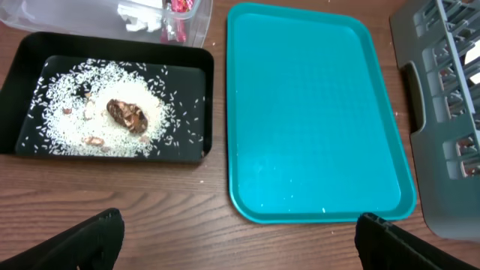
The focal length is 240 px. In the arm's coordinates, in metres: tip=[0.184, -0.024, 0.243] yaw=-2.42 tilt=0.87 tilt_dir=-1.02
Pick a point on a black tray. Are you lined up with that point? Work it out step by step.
Black tray: pixel (46, 47)
Going straight down, the gripper lands at: (202, 232)
Error right in the picture ≈ -0.249 m
Error up in the picture ≈ 0.253 m
Picture right, in the arm's axes = (cos(yaw), sin(yaw)) = (cos(-2.42), sin(-2.42)) = (-0.751, -0.661)
Picture up, in the arm's axes = (-sin(yaw), cos(yaw)) = (0.661, -0.751)
Move = error right × picture right + error up × picture up = -0.249 × (-0.751, -0.661) + 0.253 × (0.661, -0.751) = (0.354, -0.025) m
Target = tip + move = (0.184, -0.024) + (0.354, -0.025) = (0.538, -0.049) m
Distance to move = √(0.354² + (-0.025)²) = 0.355 m
Lined up (within 0.02 m)? 0.355 ≥ 0.02, so no
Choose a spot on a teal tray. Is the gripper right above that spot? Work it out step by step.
Teal tray: pixel (319, 171)
Going straight down, the gripper lands at: (202, 232)
Error right in the picture ≈ 0.178 m
Error up in the picture ≈ 0.092 m
Picture right, in the arm's axes = (cos(yaw), sin(yaw)) = (cos(-2.42), sin(-2.42)) = (-0.751, -0.661)
Picture up, in the arm's axes = (-sin(yaw), cos(yaw)) = (0.661, -0.751)
Move = error right × picture right + error up × picture up = 0.178 × (-0.751, -0.661) + 0.092 × (0.661, -0.751) = (-0.073, -0.187) m
Target = tip + move = (0.184, -0.024) + (-0.073, -0.187) = (0.111, -0.211) m
Distance to move = √((-0.073)² + (-0.187)²) = 0.201 m
Lined up (within 0.02 m)? 0.201 ≥ 0.02, so no
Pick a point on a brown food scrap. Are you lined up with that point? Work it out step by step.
Brown food scrap: pixel (127, 115)
Going straight down, the gripper lands at: (202, 232)
Error right in the picture ≈ -0.114 m
Error up in the picture ≈ 0.150 m
Picture right, in the arm's axes = (cos(yaw), sin(yaw)) = (cos(-2.42), sin(-2.42)) = (-0.751, -0.661)
Picture up, in the arm's axes = (-sin(yaw), cos(yaw)) = (0.661, -0.751)
Move = error right × picture right + error up × picture up = -0.114 × (-0.751, -0.661) + 0.150 × (0.661, -0.751) = (0.185, -0.037) m
Target = tip + move = (0.184, -0.024) + (0.185, -0.037) = (0.369, -0.061) m
Distance to move = √(0.185² + (-0.037)²) = 0.189 m
Lined up (within 0.02 m)? 0.189 ≥ 0.02, so no
